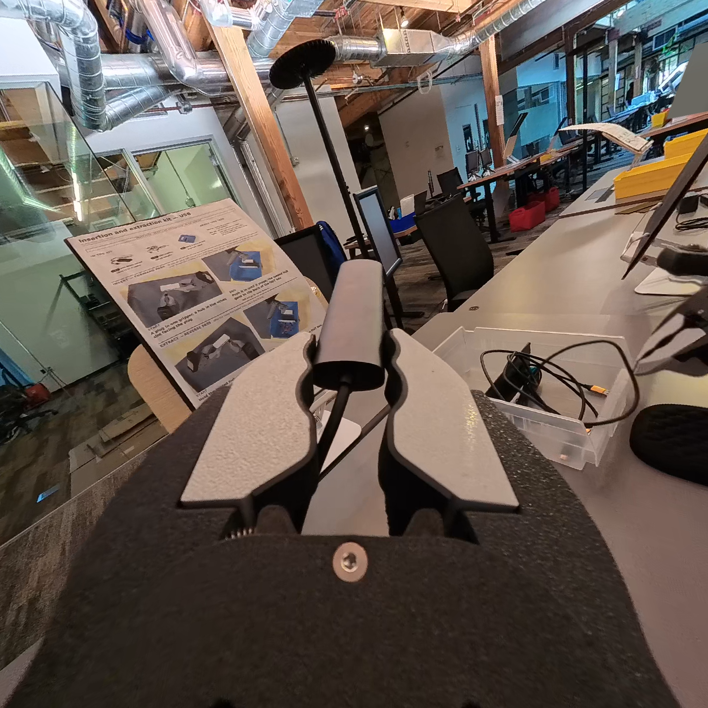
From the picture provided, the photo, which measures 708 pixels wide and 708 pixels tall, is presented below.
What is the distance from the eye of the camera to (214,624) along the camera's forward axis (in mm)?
43

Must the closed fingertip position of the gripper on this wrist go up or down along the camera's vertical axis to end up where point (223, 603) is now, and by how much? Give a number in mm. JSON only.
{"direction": "down", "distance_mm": 46}

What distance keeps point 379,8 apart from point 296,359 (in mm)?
6081

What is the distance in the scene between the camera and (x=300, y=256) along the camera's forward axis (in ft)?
3.43

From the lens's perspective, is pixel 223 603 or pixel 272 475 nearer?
pixel 223 603

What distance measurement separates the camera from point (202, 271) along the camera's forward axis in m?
0.50

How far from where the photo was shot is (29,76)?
1770 mm

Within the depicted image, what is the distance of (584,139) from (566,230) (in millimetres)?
4694

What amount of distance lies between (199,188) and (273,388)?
17.050 feet

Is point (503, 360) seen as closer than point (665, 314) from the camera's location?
Yes

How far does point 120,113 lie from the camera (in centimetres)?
263.6

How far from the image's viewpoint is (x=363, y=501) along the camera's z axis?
481mm

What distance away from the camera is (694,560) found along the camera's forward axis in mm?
297

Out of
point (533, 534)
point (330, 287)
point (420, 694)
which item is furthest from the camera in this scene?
point (330, 287)

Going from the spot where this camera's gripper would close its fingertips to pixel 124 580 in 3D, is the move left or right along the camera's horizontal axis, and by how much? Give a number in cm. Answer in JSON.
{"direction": "left", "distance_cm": 3.7}

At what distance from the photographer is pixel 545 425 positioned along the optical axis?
1.318 feet

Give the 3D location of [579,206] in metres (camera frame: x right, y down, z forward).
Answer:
(1.295, -0.848, 1.706)

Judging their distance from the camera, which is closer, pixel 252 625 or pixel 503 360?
pixel 252 625

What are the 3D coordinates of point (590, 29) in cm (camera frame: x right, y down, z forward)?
(384.8, -527.6, 483.2)

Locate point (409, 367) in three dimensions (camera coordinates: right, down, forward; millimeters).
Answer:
(19, 5, 103)

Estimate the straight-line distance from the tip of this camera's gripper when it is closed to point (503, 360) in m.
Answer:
0.58

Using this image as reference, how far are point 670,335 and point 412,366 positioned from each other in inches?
19.62

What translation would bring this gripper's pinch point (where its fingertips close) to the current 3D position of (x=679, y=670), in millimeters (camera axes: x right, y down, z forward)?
(268, 268, 100)

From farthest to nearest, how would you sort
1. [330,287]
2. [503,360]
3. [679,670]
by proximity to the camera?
1. [330,287]
2. [503,360]
3. [679,670]

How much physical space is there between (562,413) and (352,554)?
573mm

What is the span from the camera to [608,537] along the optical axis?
0.34m

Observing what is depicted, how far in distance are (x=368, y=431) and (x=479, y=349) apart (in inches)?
11.99
